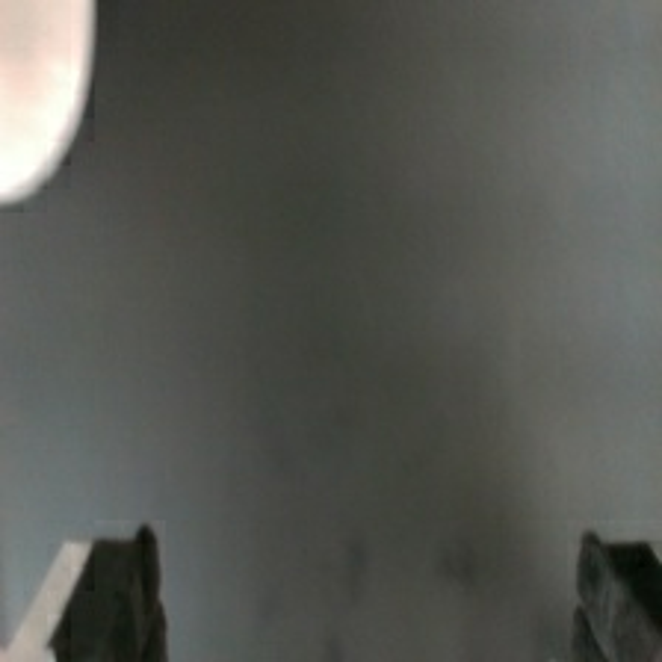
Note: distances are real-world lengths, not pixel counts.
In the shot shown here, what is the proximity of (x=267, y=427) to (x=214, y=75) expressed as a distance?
0.260 ft

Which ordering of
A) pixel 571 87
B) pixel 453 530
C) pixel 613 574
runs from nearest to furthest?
1. pixel 613 574
2. pixel 571 87
3. pixel 453 530

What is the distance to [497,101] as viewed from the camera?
0.570ft

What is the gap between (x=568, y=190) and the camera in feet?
0.581

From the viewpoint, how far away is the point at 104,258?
0.183 metres

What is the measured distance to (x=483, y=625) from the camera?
0.653ft

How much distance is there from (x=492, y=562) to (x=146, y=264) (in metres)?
0.156

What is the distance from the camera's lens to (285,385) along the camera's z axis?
0.188m

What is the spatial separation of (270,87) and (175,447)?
90 mm

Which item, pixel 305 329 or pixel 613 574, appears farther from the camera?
pixel 305 329

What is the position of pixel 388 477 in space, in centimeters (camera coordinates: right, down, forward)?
(2.2, 3.5, 19.2)

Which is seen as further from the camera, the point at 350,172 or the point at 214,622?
the point at 214,622

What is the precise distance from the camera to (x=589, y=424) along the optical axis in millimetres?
188

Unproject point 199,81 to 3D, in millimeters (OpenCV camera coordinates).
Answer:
(-51, -51, 174)

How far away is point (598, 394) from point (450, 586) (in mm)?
74

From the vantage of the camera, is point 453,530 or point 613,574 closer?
point 613,574

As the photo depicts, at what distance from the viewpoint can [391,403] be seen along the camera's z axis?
0.188m

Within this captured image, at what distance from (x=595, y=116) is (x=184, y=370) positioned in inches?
6.56

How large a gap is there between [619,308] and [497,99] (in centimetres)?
6.7

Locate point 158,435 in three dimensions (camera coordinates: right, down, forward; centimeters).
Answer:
(-7.2, 2.5, 19.1)

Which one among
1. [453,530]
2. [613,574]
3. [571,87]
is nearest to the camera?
[613,574]

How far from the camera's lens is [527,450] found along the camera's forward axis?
0.190 meters

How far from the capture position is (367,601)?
0.199 meters
